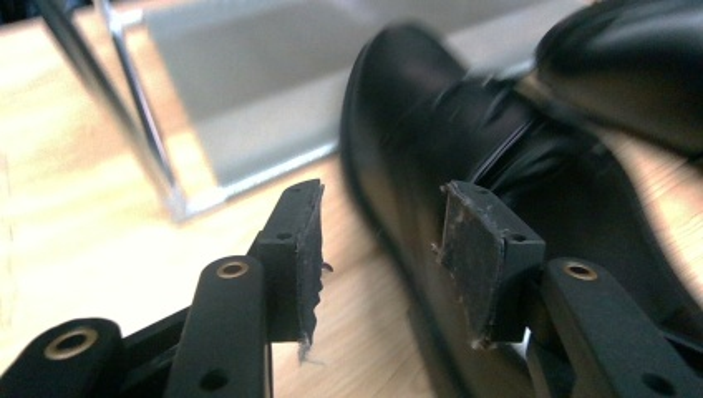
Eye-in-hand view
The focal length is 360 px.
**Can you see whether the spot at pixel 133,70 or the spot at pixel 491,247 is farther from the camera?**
The spot at pixel 133,70 lies farther out.

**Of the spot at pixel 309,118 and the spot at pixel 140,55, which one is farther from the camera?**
The spot at pixel 140,55 is deeper.

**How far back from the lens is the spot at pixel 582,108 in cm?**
Looks like 27.0 cm.

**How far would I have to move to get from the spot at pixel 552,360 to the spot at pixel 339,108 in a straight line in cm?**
approx 25.2 cm

